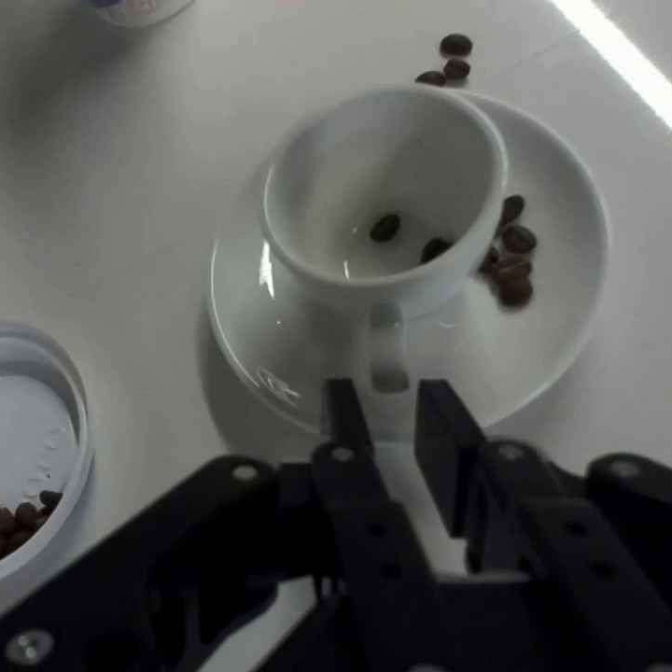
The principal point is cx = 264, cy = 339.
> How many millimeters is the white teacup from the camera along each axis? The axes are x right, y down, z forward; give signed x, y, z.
37, -52, 191
